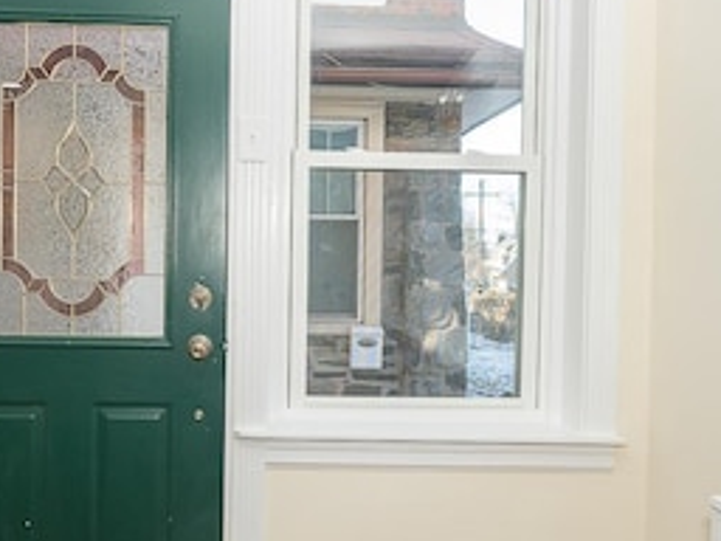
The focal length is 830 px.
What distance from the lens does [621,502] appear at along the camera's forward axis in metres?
2.70

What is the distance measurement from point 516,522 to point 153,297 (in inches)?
53.3

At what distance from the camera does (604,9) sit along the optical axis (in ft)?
8.69

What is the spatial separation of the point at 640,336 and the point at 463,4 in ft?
4.00

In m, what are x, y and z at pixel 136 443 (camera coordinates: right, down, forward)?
(-0.70, 0.54, 2.52)

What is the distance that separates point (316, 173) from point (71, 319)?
0.91m

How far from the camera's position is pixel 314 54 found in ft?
8.88

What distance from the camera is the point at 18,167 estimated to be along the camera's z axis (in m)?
2.48

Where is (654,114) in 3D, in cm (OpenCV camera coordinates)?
(91, -49, 268)

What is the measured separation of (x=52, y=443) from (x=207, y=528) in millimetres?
550

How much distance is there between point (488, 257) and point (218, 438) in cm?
106

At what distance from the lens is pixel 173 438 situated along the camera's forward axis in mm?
2531

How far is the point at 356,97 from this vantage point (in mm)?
2718

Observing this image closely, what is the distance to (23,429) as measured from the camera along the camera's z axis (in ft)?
8.12

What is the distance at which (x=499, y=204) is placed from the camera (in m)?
2.77

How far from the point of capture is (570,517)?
105 inches

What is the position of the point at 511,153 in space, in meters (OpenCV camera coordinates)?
(0.48, -0.38, 2.77)

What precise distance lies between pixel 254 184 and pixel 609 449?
1.39 m
